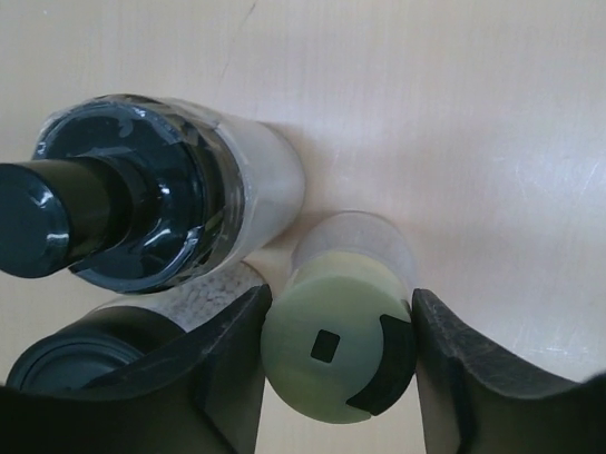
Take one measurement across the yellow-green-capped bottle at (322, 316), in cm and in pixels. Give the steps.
Physical span ≈ 3.9 cm
Edge pixels: (267, 316), (410, 318)
Apparent span = sqrt((410 - 267)^2 + (318 - 316)^2) = 143 px
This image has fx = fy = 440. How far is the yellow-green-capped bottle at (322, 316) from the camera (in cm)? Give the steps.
Depth = focal length * physical span / apparent span = 440 * 3.9 / 143 = 12.0 cm
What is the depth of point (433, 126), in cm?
21.6
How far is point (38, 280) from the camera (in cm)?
24.8
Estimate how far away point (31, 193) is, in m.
0.087
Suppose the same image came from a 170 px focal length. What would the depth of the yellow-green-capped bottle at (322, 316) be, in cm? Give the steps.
Depth = focal length * physical span / apparent span = 170 * 3.9 / 143 = 4.6 cm
